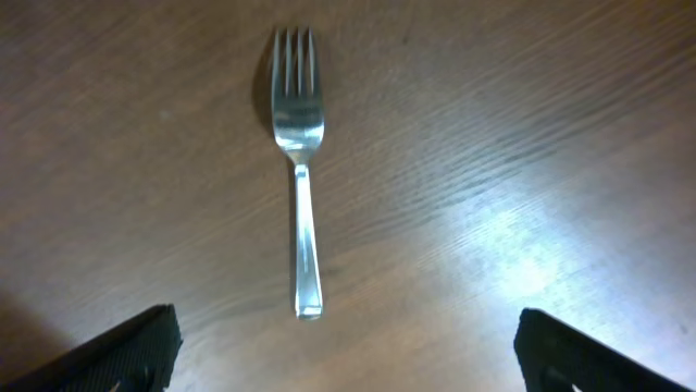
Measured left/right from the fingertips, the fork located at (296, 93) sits 2.7 centimeters to the left.
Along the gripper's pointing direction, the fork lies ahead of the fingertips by 12.2 centimeters.
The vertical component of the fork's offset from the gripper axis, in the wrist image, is 4.2 centimeters up.
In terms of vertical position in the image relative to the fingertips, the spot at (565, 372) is further down.
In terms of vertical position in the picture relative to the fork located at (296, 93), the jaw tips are further down.
